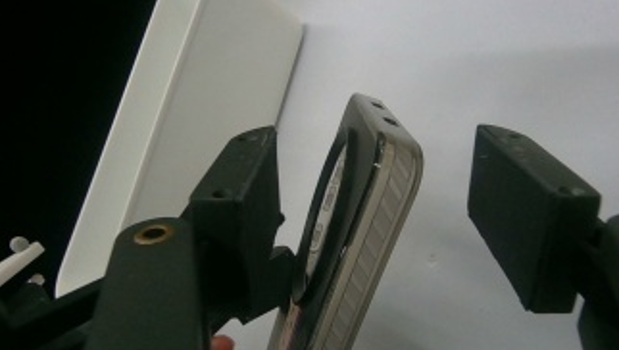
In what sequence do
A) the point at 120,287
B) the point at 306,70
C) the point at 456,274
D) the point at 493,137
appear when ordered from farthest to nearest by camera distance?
the point at 306,70, the point at 456,274, the point at 493,137, the point at 120,287

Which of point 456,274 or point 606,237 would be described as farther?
point 456,274

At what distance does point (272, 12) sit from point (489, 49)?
0.178m

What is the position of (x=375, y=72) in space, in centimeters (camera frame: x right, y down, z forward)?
(4.6, -7.0, 28.2)

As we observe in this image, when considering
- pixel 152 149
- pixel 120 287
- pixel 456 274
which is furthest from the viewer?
pixel 152 149

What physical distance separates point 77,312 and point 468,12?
0.784 ft

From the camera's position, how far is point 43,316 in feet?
0.251

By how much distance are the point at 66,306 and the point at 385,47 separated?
251mm

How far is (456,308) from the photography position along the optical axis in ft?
0.630

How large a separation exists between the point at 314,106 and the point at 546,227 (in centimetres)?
26.1

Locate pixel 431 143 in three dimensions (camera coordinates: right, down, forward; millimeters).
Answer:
(69, -18, 230)

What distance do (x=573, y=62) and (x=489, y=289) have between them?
111 millimetres

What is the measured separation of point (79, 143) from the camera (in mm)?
903

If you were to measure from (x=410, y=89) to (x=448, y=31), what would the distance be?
41mm

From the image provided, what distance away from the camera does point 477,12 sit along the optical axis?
231 millimetres

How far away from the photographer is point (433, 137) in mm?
230

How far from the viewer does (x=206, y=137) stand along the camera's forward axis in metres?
0.305

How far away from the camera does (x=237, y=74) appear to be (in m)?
0.316

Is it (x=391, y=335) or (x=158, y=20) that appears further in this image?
(x=158, y=20)

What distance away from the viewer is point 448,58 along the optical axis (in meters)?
0.238

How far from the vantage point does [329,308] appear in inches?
3.49

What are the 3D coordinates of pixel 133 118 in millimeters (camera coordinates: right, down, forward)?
(-145, -47, 359)

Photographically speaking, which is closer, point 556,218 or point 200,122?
point 556,218
